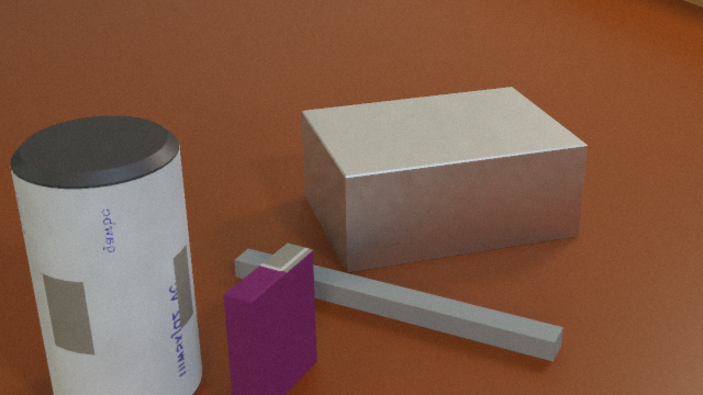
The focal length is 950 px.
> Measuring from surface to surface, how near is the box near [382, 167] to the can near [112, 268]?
11 cm.
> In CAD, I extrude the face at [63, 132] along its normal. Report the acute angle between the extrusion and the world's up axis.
0 deg.
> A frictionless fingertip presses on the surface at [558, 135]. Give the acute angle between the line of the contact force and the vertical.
0 deg.
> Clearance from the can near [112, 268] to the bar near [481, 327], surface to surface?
7 cm.
